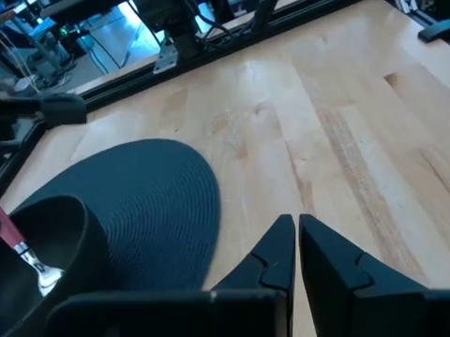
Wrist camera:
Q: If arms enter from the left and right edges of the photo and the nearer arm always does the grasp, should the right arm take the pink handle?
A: No.
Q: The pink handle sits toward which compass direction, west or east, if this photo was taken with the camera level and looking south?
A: East.
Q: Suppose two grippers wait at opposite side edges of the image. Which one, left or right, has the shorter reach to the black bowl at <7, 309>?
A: Left.
